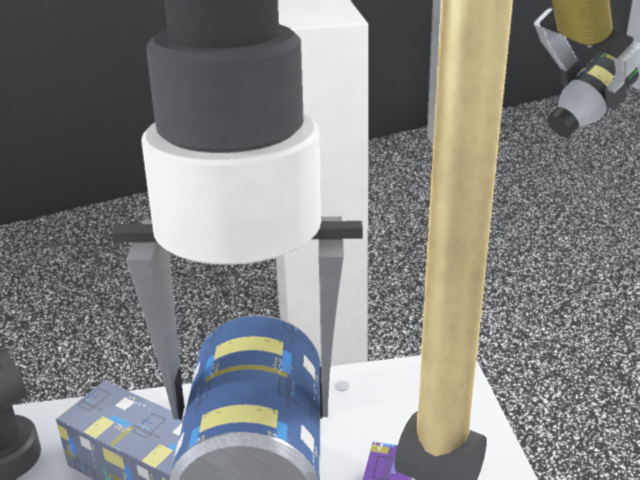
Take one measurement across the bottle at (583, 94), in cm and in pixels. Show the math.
Physical span ~ 4.6 cm
Opposite edges: (571, 81), (603, 114)
Apparent span = sqrt((603 - 571)**2 + (114 - 81)**2) = 46 px
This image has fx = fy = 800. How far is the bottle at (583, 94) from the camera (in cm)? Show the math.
Depth = focal length * physical span / apparent span = 800 * 4.6 / 46 = 80.0 cm
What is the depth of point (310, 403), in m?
0.424
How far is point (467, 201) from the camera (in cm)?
52.0
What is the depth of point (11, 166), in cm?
292.3
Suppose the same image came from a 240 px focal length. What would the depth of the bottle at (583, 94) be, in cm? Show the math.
Depth = focal length * physical span / apparent span = 240 * 4.6 / 46 = 24.0 cm
